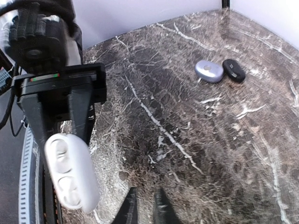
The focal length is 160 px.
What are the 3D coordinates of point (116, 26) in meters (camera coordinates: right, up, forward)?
(-0.109, 0.335, 0.556)

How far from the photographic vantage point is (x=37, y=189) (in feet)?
0.805

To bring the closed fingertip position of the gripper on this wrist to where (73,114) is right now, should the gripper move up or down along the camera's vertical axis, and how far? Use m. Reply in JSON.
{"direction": "up", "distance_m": 0.050}

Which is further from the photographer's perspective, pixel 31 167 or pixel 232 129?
pixel 31 167

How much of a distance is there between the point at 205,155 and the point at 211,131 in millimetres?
43

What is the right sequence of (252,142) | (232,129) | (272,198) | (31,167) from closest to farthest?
(272,198) < (252,142) < (232,129) < (31,167)

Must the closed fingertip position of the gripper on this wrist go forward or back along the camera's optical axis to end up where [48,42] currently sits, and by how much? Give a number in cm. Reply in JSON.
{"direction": "back", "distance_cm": 2.5}

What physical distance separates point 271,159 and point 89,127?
258 mm

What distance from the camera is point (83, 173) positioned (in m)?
0.105

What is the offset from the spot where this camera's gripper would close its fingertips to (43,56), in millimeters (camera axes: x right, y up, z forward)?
(-63, 86, -12)

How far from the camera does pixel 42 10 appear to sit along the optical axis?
62mm

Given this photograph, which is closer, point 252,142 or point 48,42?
point 48,42

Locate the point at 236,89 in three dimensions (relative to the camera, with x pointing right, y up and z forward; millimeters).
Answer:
(181, 46, 282)

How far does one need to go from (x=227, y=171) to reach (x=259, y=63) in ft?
0.915

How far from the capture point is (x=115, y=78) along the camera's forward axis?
1.262 feet

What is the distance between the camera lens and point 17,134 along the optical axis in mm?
344

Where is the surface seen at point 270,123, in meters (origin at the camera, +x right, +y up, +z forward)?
(0.220, -0.019, 0.222)

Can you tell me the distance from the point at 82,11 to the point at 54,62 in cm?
53.1

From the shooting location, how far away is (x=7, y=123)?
406 mm

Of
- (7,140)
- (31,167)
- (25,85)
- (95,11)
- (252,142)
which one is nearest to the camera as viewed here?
(25,85)

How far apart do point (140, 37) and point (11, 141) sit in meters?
0.516

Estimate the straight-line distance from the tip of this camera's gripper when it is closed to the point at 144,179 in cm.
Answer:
14.0

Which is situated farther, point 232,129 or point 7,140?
point 7,140

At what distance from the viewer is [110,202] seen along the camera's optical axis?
0.213 m

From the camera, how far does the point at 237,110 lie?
255 millimetres

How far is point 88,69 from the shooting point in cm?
14.8

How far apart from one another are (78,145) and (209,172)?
18.4 cm
